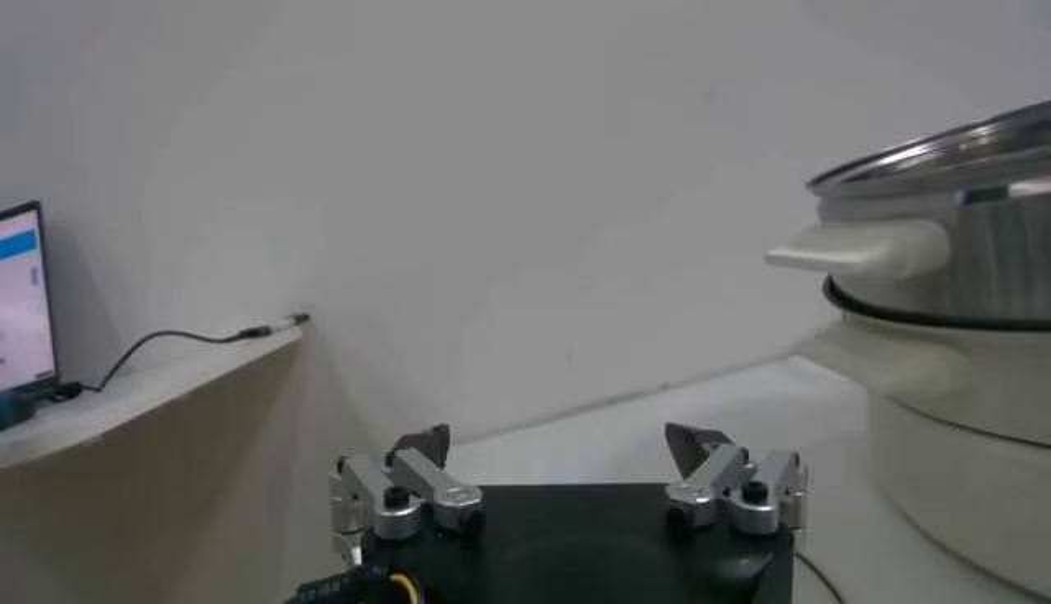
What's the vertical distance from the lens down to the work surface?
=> It's 25.1 centimetres up.
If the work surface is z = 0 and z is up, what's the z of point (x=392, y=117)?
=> Its height is 40.6 centimetres.
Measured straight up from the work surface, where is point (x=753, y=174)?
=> Its height is 22.1 centimetres.
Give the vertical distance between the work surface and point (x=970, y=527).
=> Its height is 3.4 centimetres.
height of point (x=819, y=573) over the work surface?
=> Its height is 0.0 centimetres.
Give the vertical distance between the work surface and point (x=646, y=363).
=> Its height is 3.4 centimetres.
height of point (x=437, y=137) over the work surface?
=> Its height is 36.8 centimetres.
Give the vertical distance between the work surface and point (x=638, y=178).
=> Its height is 25.3 centimetres.
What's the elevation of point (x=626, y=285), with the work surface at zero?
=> It's 13.6 centimetres up.
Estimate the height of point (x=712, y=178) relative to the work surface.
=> Its height is 22.9 centimetres.
